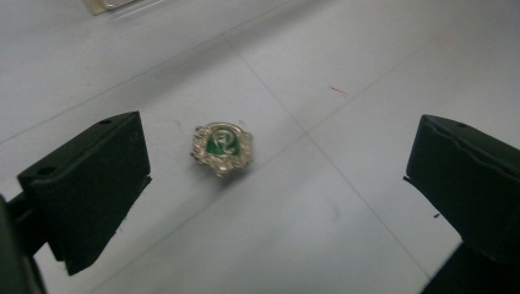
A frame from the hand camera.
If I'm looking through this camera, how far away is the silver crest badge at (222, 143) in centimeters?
Approximately 14.7 cm.
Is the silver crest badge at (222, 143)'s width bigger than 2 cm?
Yep.
